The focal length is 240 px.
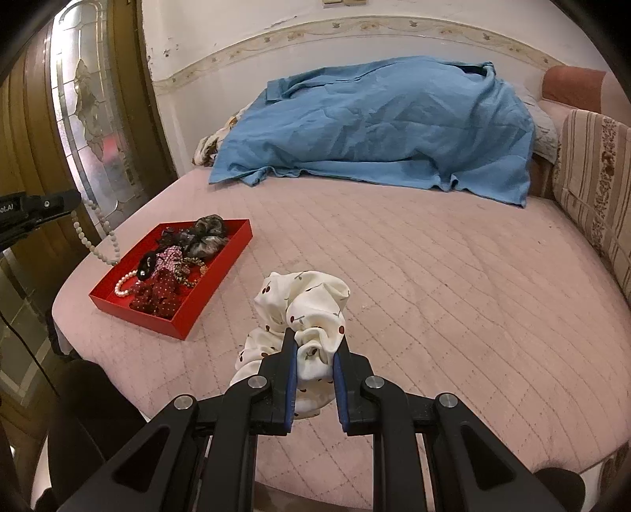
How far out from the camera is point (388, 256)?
34.7 centimetres

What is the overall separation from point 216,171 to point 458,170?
719 mm

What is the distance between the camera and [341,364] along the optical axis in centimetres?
9.1

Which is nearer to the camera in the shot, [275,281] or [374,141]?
[275,281]

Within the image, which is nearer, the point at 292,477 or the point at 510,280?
the point at 292,477

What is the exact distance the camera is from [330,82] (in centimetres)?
67.4

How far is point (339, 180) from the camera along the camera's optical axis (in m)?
0.595

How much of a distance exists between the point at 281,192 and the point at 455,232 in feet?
1.334

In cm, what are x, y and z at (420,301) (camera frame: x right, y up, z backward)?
(13.4, -3.6, -27.4)

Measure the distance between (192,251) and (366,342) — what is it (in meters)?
0.294

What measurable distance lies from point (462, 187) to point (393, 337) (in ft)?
1.582

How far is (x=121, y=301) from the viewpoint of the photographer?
0.316m

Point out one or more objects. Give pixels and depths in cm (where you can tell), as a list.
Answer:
- glass-panelled door [91, 118]
- tray [221, 276]: 33.9 cm
- bracelet [99, 240]
- pink quilted bed [434, 276]: 30.3 cm
- white cherry-print scrunchie [304, 303]: 11.4 cm

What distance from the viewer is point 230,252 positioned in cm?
35.9

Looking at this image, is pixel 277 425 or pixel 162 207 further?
pixel 162 207

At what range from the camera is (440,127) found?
46.6 cm

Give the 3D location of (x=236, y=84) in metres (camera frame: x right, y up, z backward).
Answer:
(-0.350, 0.865, -0.830)

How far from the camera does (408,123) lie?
0.494 metres
